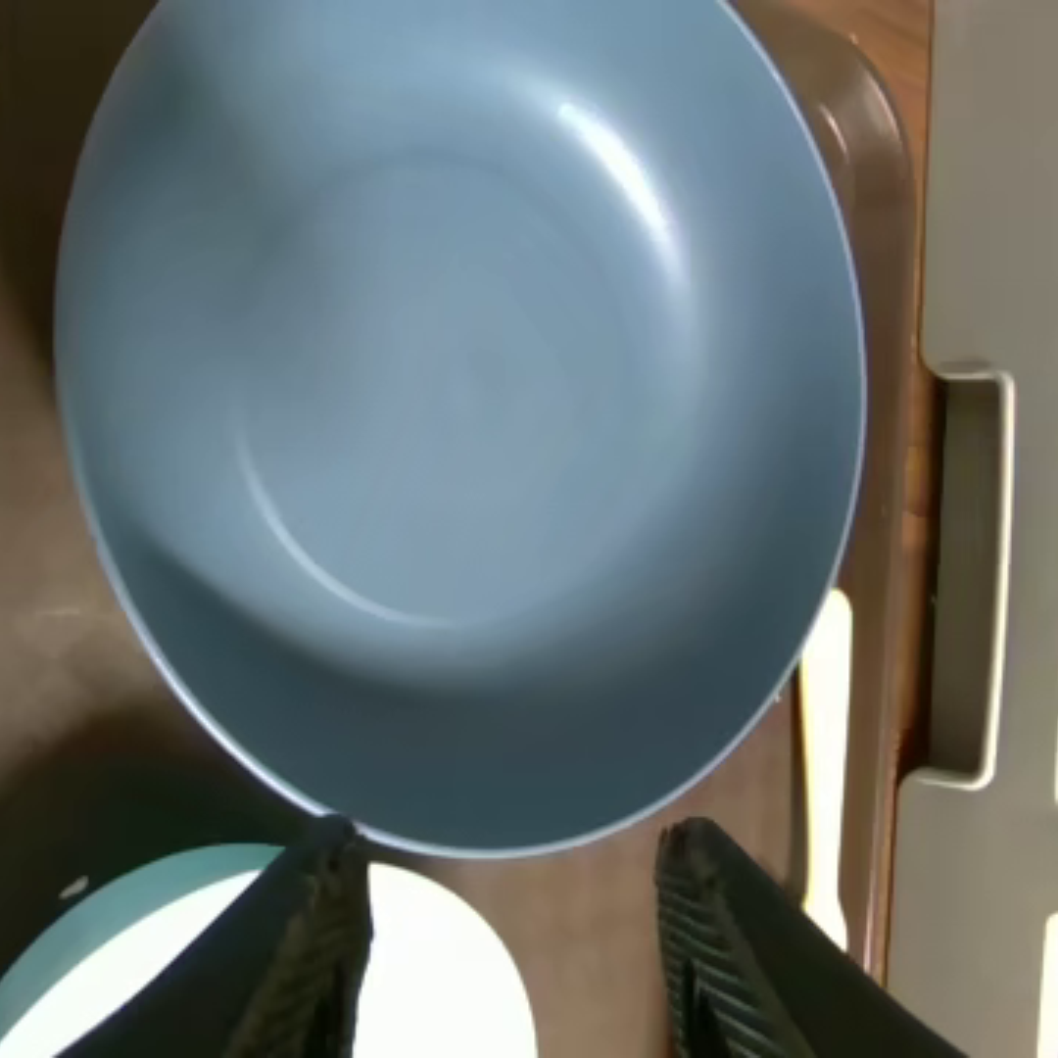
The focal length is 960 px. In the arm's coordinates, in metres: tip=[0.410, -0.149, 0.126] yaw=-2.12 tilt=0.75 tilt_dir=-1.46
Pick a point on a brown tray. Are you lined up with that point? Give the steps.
Brown tray: pixel (36, 774)
Where the gripper would land if lowered vertically: (225, 722)
Error right in the picture ≈ -0.020 m
Error up in the picture ≈ -0.018 m
Picture right, in the arm's axes = (cos(yaw), sin(yaw)) = (cos(-2.12), sin(-2.12)) = (-0.522, -0.853)
Picture up, in the arm's axes = (-sin(yaw), cos(yaw)) = (0.853, -0.522)
Move = error right × picture right + error up × picture up = -0.020 × (-0.522, -0.853) + (-0.018) × (0.853, -0.522) = (-0.005, 0.026) m
Target = tip + move = (0.410, -0.149) + (-0.005, 0.026) = (0.405, -0.123) m
Distance to move = √((-0.005)² + 0.026²) = 0.026 m
Lined up (within 0.02 m)? 0.026 ≥ 0.02, so no
